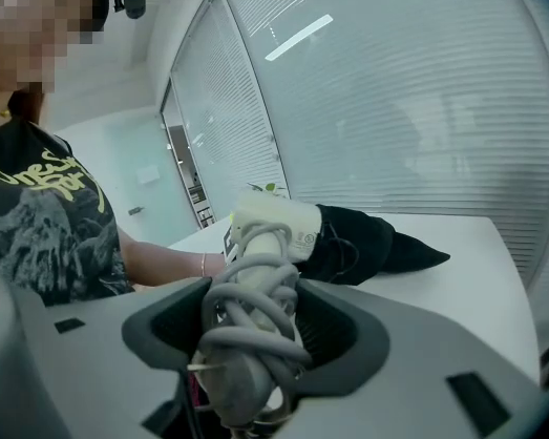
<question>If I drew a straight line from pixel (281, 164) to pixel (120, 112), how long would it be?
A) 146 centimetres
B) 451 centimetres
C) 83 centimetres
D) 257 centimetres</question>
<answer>D</answer>
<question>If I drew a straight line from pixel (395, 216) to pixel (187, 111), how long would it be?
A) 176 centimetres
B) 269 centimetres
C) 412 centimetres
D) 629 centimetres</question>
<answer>A</answer>
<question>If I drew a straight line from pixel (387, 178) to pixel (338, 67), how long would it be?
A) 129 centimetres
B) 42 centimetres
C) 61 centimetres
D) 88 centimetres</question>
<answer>B</answer>
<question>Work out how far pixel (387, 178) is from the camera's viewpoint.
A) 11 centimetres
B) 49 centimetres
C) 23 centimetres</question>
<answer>B</answer>
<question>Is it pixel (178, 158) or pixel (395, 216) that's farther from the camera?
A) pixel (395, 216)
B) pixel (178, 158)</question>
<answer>B</answer>
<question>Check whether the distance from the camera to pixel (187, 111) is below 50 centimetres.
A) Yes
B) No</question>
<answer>B</answer>
